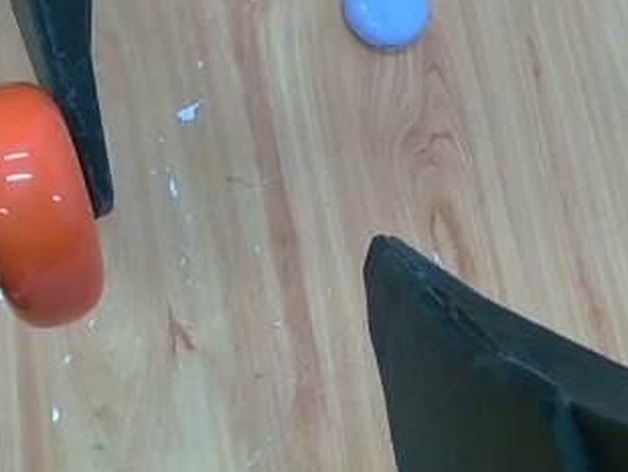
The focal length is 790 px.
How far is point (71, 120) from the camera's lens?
0.16 metres

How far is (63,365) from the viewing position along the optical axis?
0.38 m

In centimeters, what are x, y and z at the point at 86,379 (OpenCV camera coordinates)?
(-11.1, 7.0, 38.1)

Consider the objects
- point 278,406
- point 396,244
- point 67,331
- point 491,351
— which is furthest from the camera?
point 278,406

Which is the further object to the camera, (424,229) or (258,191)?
(424,229)

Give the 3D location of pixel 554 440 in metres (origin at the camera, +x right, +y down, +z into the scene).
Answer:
(0.021, 0.018, 0.077)

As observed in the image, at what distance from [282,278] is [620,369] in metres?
0.33

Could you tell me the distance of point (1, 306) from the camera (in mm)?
372

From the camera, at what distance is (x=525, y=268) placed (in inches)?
18.41

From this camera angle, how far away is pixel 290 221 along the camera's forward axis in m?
0.42

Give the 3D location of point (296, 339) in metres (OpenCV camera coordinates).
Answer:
(-0.010, 0.053, 0.419)

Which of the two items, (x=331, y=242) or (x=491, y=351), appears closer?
(x=491, y=351)

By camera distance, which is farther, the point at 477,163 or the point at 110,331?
the point at 477,163

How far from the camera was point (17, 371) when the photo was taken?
0.37 meters

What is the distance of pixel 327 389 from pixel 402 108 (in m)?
0.16

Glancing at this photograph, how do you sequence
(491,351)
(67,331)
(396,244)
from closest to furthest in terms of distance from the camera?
(491,351) < (396,244) < (67,331)

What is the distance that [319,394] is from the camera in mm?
419

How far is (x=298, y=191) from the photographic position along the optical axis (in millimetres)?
429

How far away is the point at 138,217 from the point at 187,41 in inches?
3.96

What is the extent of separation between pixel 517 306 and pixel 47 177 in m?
0.37

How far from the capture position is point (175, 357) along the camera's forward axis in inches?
15.63

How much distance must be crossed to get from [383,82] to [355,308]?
12.9 cm

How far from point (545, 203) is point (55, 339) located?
0.29m
